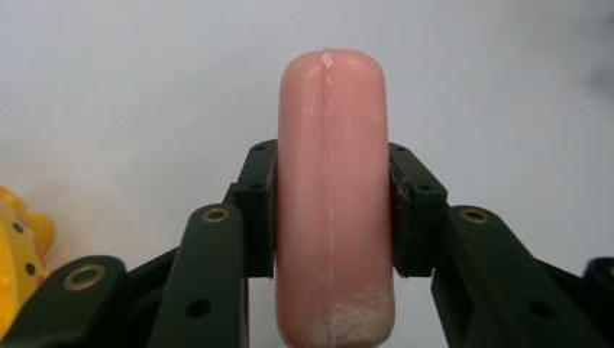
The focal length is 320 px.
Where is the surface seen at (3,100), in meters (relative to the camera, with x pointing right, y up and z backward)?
(-0.209, 0.051, -0.215)

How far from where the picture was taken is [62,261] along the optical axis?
7.22 inches

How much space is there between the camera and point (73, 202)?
196 millimetres

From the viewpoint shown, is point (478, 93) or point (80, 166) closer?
point (80, 166)

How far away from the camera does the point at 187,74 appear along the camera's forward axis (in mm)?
237

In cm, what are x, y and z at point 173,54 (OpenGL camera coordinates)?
(-10.4, 9.3, -24.3)

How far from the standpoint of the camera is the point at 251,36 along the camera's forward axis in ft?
0.838

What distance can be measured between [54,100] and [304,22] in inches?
7.78

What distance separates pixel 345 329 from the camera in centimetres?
6.6

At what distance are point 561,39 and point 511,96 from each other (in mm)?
89

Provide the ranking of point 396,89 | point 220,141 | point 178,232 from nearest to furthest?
point 178,232 → point 220,141 → point 396,89

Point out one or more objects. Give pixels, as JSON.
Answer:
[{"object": "pink rounded bar", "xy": [332, 196]}]

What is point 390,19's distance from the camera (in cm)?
27.2

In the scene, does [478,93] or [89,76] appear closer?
[89,76]

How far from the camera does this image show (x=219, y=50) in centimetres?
24.8

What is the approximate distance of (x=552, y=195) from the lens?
22.8 cm

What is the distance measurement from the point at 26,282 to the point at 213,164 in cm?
11.1

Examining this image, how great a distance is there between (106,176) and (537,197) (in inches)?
11.79
